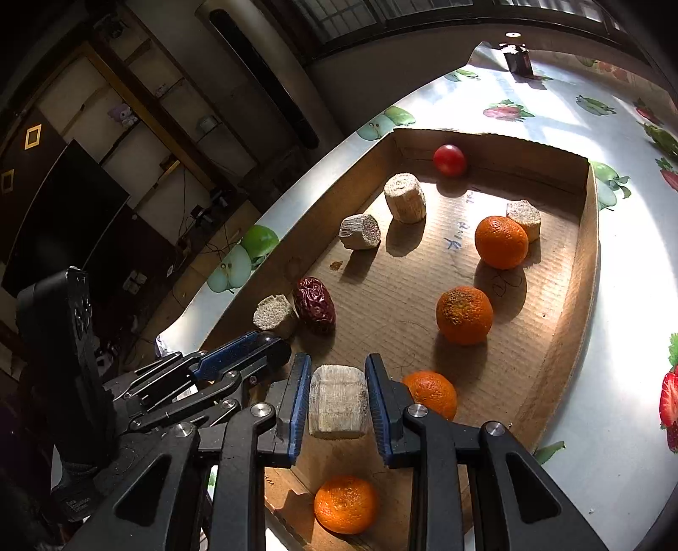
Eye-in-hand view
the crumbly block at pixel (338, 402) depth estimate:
11 cm
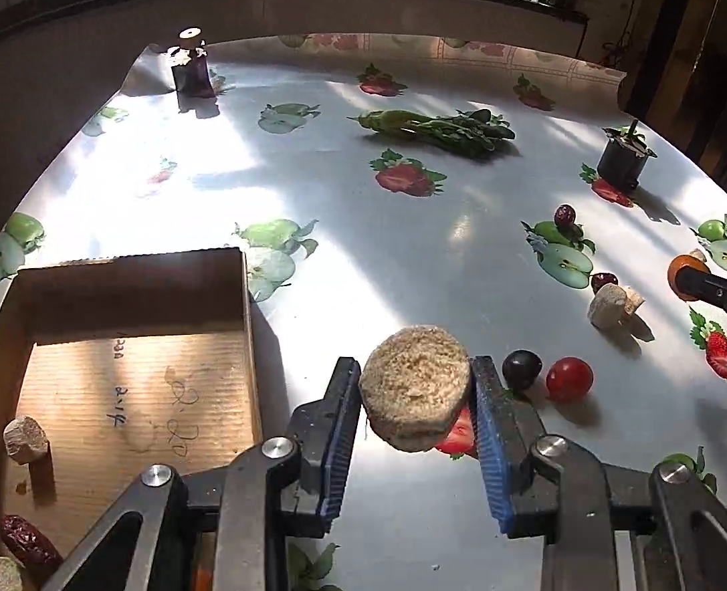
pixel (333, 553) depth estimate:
18 cm
